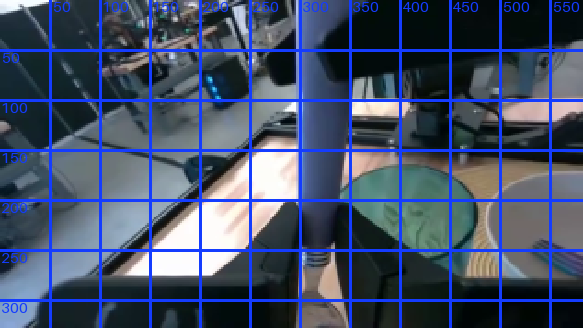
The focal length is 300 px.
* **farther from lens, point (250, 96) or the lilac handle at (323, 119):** point (250, 96)
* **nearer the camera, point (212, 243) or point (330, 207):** point (330, 207)
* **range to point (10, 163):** 2.636 meters
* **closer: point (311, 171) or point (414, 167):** point (311, 171)
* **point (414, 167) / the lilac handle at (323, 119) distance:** 0.158 meters
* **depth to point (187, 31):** 3.363 meters
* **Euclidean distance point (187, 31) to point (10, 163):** 2.152 meters
